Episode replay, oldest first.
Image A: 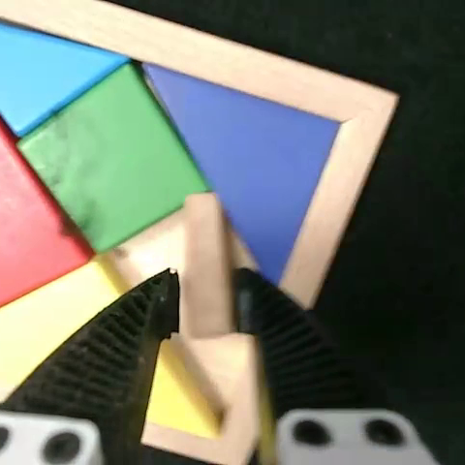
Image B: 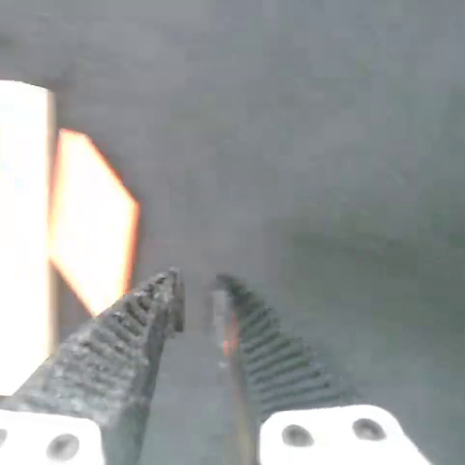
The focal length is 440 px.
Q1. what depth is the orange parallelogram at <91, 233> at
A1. Approx. 7.0 inches.

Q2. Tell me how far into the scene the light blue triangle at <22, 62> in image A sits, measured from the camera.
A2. Approx. 4.3 inches.

